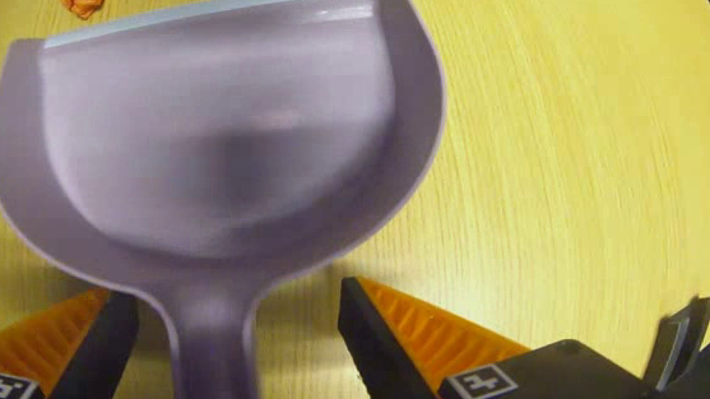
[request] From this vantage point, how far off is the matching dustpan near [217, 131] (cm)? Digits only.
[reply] 16.9
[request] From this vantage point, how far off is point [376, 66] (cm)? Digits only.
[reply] 17.7
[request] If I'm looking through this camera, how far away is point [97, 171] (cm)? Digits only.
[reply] 15.8
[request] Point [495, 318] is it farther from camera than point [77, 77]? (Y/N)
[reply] Y
